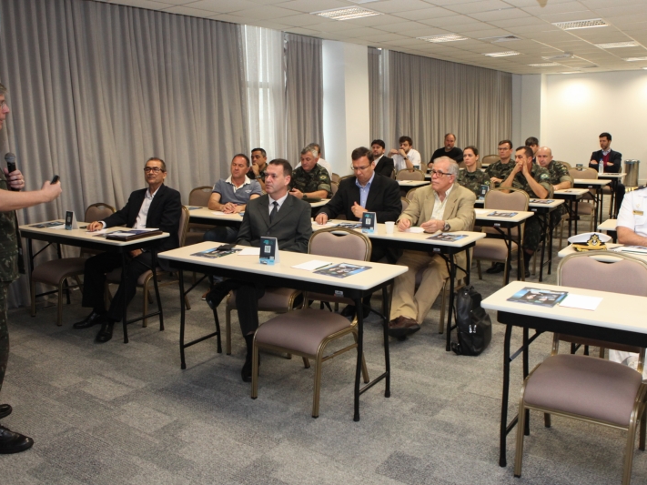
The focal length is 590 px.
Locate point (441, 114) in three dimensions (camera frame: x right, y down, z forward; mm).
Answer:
(2490, -2701, 12494)

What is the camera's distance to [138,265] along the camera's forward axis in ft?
14.9

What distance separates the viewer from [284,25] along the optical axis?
25.2 ft

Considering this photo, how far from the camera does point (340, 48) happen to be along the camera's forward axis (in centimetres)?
927

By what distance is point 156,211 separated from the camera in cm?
486

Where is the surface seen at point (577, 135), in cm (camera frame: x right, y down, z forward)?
(700, -296, 1637)

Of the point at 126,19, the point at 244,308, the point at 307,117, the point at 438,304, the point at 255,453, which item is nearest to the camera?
the point at 255,453

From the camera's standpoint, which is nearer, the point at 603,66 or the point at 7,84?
the point at 7,84

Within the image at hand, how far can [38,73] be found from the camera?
5583mm

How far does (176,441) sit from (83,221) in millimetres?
3902

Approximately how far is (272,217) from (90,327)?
1811mm

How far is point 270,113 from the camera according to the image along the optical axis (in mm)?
8458

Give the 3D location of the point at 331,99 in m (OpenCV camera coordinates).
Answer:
(0.13, -2.28, 9.48)

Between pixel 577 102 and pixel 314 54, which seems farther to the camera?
pixel 577 102

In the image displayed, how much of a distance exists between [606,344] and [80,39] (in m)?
5.45

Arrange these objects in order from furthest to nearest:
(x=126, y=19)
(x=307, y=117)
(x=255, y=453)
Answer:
(x=307, y=117), (x=126, y=19), (x=255, y=453)

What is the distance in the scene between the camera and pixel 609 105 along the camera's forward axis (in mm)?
15850

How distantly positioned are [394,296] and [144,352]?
6.04 ft

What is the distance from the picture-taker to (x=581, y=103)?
16.2 m

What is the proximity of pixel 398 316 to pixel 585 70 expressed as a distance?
44.7ft

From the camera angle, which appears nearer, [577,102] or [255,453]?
[255,453]

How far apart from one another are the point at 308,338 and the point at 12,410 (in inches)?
67.6

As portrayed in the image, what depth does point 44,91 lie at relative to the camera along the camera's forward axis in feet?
18.6
